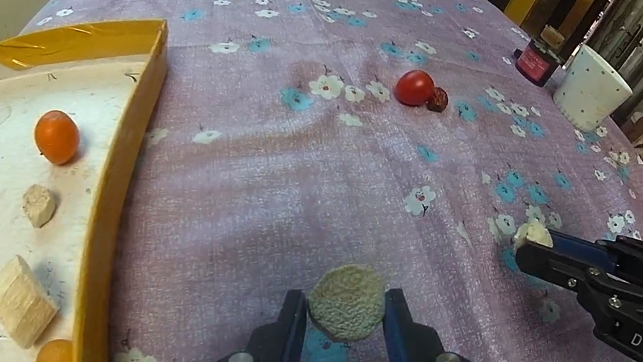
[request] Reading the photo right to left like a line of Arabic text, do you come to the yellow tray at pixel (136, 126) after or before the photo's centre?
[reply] after
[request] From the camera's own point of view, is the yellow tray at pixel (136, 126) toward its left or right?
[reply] left
